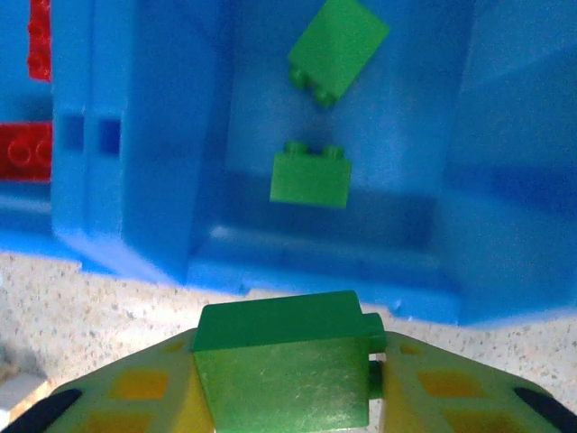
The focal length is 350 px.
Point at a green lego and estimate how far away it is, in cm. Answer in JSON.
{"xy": [283, 361], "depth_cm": 7.7}
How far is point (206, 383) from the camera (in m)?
0.071
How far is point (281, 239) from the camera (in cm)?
21.0
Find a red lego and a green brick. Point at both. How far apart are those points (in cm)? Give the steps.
Red lego: at (24, 142), depth ≈ 19.1 cm
Green brick: at (309, 179), depth ≈ 14.0 cm
Difference in the image plane ≈ 15.5 cm
Depth difference = 19.1 − 14.0 = 5.1 cm
Distance = √(difference in the image plane² + depth difference²) = √(15.5² + 5.1²) = 16.3 cm
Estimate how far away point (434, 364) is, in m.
0.071
